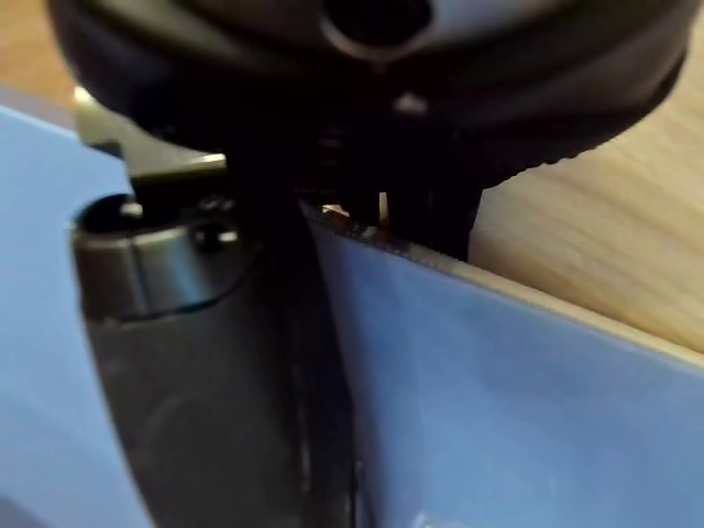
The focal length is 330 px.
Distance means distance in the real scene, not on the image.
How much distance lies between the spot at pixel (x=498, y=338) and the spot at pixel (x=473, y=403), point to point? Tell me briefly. Looks like 2.8 centimetres.
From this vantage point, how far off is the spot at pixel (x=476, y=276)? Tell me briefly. It's roughly 11.8 centimetres from the lens.
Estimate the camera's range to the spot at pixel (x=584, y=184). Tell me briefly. About 11.2 centimetres.
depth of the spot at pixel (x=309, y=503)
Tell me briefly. Estimated at 6.5 centimetres.
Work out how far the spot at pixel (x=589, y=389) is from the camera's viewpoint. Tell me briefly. 12.0 centimetres, roughly.
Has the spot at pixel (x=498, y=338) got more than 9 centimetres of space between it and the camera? yes
